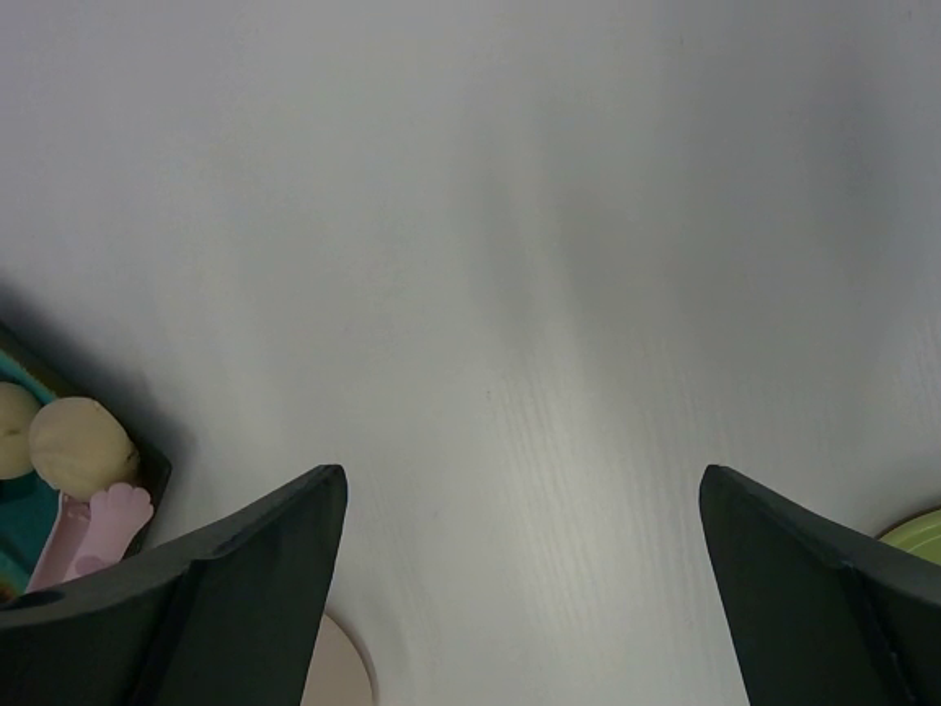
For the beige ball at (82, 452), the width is 5 cm.
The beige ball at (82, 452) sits 33 cm from the camera.
